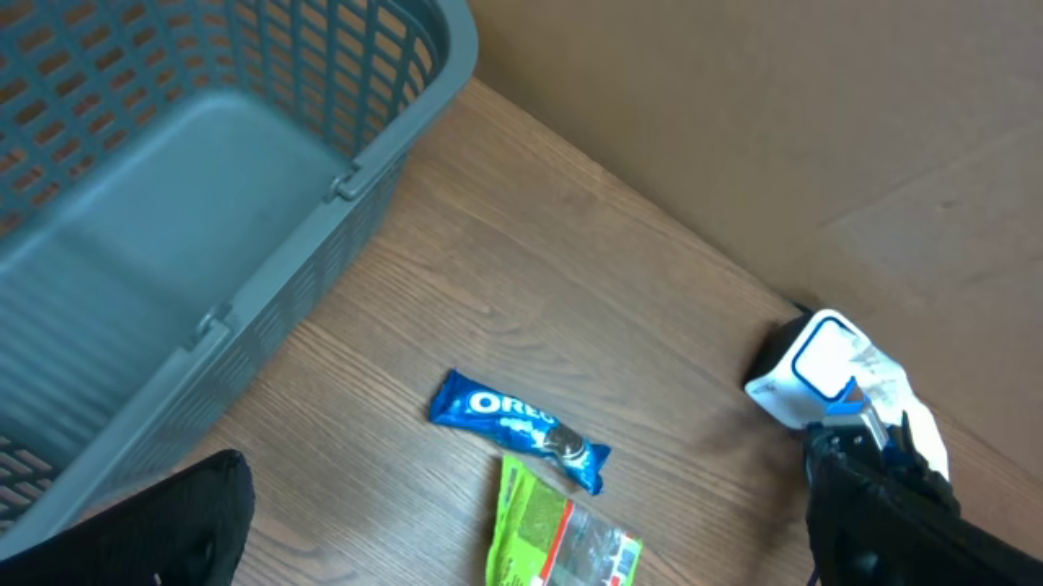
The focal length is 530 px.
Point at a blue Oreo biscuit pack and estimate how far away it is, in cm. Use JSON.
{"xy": [473, 407], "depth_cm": 51.6}
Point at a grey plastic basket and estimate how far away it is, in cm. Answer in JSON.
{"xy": [215, 119], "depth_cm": 54.8}
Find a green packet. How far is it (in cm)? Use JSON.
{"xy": [559, 547], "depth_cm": 49.5}
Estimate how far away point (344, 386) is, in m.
0.518
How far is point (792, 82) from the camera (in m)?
0.495
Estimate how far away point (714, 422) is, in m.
0.628
